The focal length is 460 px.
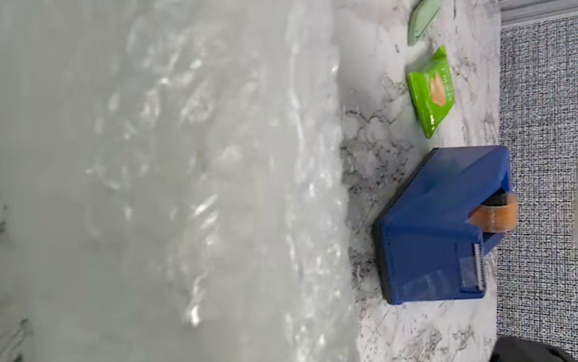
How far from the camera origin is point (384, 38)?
326 millimetres

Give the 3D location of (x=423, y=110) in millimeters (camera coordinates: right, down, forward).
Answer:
(110, -53, 368)

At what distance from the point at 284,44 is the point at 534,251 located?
741 mm

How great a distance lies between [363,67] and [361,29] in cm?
2.3

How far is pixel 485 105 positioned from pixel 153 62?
0.617m

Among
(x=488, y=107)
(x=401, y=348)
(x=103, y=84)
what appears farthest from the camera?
(x=488, y=107)

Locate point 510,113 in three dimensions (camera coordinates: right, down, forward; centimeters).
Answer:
(37.4, -10.6, 75.9)

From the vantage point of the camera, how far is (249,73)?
8.4cm

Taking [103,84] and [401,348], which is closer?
[103,84]

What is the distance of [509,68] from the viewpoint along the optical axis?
77.4cm

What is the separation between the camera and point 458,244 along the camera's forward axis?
0.276 metres

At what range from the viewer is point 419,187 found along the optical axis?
33.0 cm

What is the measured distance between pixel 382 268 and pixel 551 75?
609mm

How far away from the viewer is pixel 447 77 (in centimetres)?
39.6

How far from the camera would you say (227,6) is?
8.1 centimetres

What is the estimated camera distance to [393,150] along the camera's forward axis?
335mm

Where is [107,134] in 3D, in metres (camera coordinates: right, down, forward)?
(-0.033, -0.008, 0.087)

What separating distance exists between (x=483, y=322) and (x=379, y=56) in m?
0.414

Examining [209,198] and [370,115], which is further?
[370,115]

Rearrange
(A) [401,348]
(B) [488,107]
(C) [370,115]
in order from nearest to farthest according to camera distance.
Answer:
(C) [370,115], (A) [401,348], (B) [488,107]

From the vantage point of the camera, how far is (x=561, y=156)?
2.325 ft

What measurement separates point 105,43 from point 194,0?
18 millimetres
